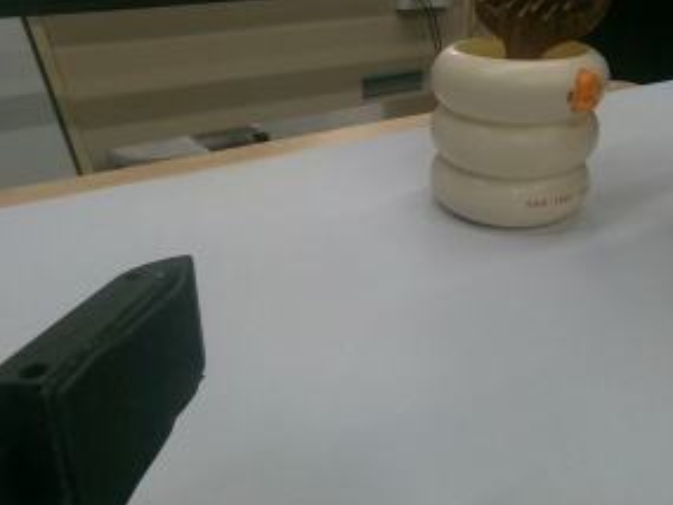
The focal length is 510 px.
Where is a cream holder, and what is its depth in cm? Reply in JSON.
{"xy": [513, 128], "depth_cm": 27.9}
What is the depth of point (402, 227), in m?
0.314
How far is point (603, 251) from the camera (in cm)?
28.6
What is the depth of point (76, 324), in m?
0.066
